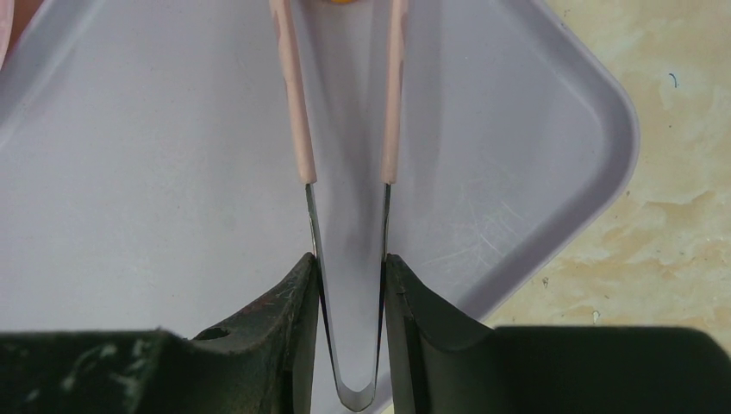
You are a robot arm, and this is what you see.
Of the point at (493,390) and the point at (409,321), the camera is closer to the point at (493,390).
Of the point at (396,278) and the point at (384,225), the camera is closer to the point at (396,278).
The camera's distance to the point at (65,213) comes out to 175mm.
The distance between the lens and the point at (496,119) is 159mm.
The camera sees the point at (233,34) at a depth of 158mm.
The Euclidean distance from the point at (396,278) to the point at (409,321) measures 33mm.
